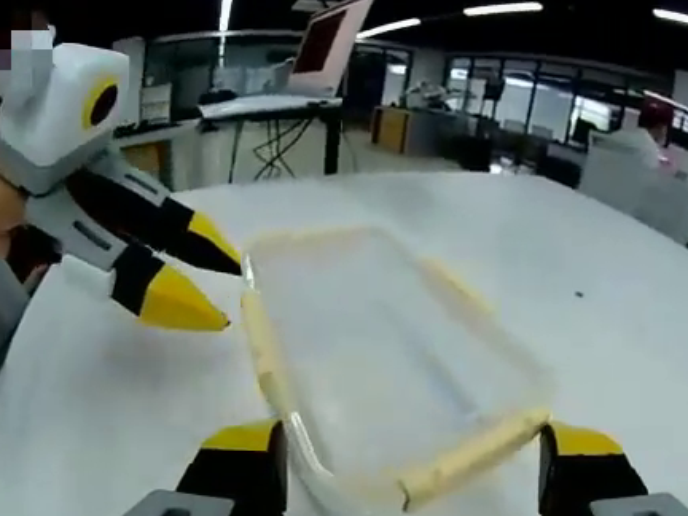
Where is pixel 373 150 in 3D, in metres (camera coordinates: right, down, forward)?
(0.418, -1.679, 5.074)

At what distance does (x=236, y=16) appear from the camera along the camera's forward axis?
16.013 feet

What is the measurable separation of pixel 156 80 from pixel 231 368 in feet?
22.73

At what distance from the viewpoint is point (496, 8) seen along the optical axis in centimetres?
365.1

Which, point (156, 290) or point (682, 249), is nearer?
point (156, 290)

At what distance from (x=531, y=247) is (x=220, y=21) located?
6798mm

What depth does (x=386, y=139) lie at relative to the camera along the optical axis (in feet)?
17.02

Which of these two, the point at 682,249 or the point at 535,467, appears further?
the point at 682,249

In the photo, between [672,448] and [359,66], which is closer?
[672,448]

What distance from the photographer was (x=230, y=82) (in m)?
5.46

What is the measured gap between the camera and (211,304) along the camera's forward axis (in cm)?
17.3

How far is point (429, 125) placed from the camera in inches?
189.11

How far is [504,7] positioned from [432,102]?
2103 mm

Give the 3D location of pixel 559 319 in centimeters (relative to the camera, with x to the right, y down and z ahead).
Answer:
(20.4, 5.8, 27.0)

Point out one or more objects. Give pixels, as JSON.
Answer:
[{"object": "box", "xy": [390, 363]}]

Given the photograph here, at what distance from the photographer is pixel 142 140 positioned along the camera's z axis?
1519 mm

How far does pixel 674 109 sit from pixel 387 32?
16.859ft

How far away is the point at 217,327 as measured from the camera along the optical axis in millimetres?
171
